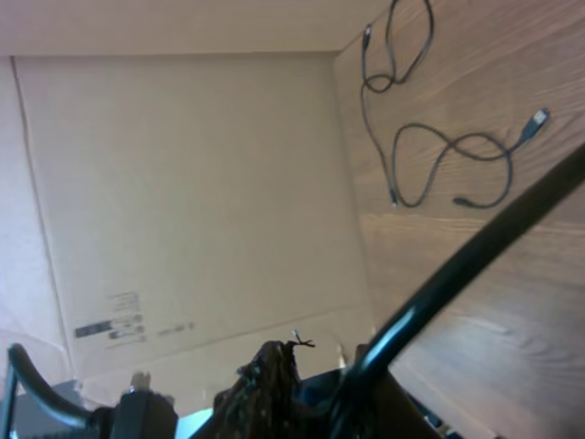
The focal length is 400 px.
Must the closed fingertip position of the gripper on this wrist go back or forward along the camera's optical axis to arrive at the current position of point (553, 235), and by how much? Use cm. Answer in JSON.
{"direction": "forward", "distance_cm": 35.3}

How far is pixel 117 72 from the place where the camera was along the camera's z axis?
848mm

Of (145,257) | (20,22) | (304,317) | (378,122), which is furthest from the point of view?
(304,317)

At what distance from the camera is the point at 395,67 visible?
0.700 meters

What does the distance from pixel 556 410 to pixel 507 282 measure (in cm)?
17.6

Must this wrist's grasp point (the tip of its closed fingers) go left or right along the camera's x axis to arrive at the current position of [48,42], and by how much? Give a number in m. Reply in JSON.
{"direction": "left", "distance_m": 0.413}

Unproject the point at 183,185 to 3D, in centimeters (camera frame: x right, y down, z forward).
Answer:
(-23.5, -7.3, 88.5)

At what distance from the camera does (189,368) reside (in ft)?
2.921

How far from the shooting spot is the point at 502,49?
46.6cm

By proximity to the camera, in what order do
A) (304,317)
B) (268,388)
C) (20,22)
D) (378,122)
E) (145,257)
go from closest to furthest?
(268,388) < (20,22) < (378,122) < (145,257) < (304,317)

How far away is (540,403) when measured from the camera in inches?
20.38

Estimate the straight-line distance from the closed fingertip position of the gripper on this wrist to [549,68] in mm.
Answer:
467

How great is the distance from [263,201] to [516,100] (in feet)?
1.933

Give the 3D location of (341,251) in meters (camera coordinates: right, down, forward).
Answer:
(0.125, 0.081, 0.983)

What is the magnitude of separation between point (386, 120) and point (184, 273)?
1.764ft

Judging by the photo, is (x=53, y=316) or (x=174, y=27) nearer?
(x=174, y=27)

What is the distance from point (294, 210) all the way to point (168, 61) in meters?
0.426

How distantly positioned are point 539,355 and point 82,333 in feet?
2.706

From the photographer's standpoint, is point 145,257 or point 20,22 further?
point 145,257

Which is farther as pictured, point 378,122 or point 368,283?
point 368,283

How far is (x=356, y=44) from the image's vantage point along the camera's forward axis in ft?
2.683

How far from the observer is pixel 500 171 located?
19.99 inches

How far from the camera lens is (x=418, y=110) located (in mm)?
659

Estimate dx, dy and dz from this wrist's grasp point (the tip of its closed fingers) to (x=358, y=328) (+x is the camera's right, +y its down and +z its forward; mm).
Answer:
(163, 244, 904)

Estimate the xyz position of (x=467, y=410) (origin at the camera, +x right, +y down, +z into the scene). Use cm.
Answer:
(31.6, 34.5, 68.8)

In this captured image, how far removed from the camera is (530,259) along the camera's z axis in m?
0.488

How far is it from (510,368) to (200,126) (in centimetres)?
75.6
